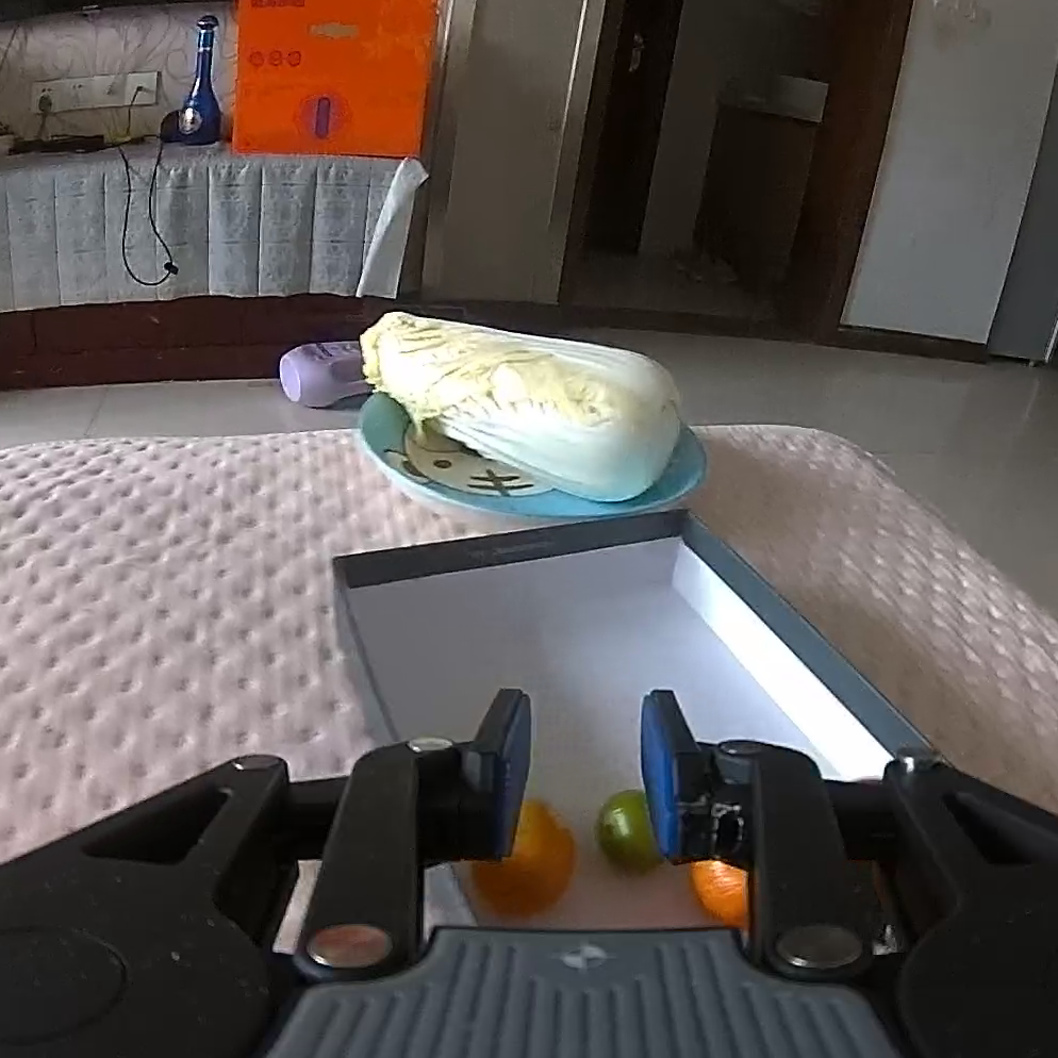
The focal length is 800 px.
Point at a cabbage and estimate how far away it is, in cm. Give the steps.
Position in the image: (591, 420)
Endpoints: (506, 463), (531, 336)
Size in the image = sqrt((531 - 506)^2 + (463 - 336)^2) = 129 px
True size ≈ 7.3 cm
Depth = focal length * true size / size in the image = 800 * 7.3 / 129 = 45.3 cm
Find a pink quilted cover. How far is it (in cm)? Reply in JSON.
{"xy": [30, 637], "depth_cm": 28.8}
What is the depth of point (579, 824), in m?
0.265
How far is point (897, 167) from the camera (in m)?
2.313
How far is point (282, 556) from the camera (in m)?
0.374
